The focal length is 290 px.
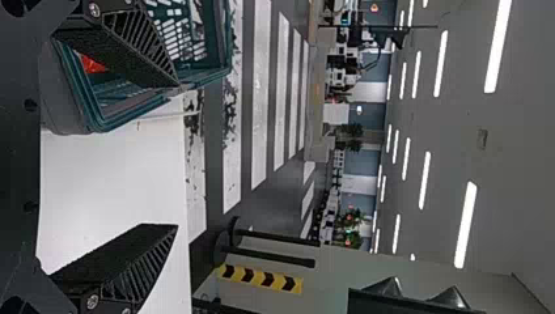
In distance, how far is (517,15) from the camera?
3037 millimetres

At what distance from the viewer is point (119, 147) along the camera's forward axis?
1.531ft

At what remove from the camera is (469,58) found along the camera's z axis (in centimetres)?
423.0

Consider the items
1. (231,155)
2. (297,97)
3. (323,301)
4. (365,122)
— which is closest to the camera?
(323,301)

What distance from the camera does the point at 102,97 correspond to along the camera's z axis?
0.33m

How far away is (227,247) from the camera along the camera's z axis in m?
2.59

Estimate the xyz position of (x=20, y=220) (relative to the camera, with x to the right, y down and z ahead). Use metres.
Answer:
(-0.118, 0.030, 0.129)

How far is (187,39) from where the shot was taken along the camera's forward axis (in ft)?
1.56

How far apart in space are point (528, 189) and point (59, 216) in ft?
11.15

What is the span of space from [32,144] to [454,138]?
5.34 metres

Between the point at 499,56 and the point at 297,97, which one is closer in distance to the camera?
the point at 499,56

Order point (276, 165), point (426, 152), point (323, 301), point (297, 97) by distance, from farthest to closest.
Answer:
point (426, 152)
point (297, 97)
point (276, 165)
point (323, 301)

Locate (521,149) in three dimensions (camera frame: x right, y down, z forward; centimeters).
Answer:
(236.0, -5.7, 272.0)

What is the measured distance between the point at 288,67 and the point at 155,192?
14.222 ft

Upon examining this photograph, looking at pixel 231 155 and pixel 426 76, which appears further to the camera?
pixel 426 76

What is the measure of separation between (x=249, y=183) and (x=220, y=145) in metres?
0.91

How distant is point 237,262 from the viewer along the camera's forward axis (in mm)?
2751

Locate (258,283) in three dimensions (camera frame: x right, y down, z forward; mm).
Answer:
(-170, 1133, 2509)

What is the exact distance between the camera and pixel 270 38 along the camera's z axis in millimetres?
3544

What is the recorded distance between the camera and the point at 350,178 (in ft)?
43.46

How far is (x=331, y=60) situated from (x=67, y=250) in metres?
9.21

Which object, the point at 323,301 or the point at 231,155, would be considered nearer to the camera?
the point at 323,301

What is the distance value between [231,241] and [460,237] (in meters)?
3.15
